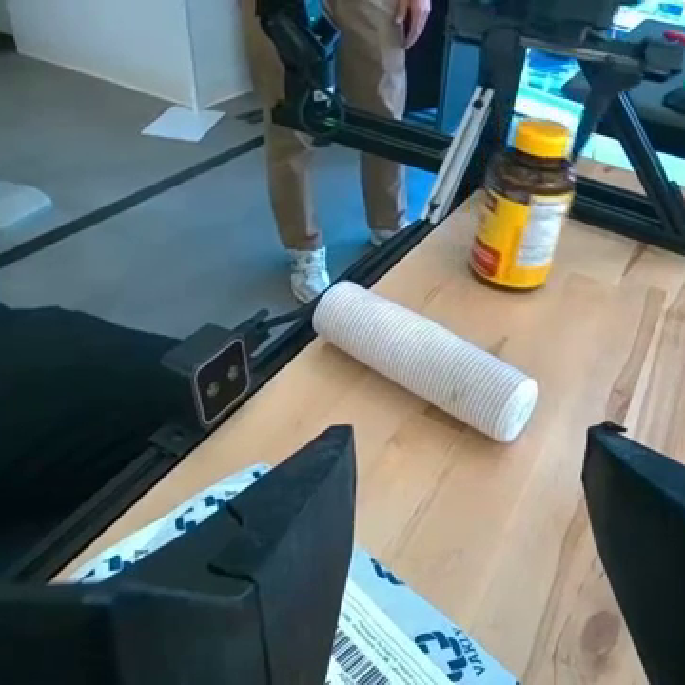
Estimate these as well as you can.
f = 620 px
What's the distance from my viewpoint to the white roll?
395 mm
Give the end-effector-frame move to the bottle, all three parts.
right 74 mm, up 8 mm, forward 399 mm
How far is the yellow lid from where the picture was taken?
474 mm
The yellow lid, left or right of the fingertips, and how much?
right 83 mm
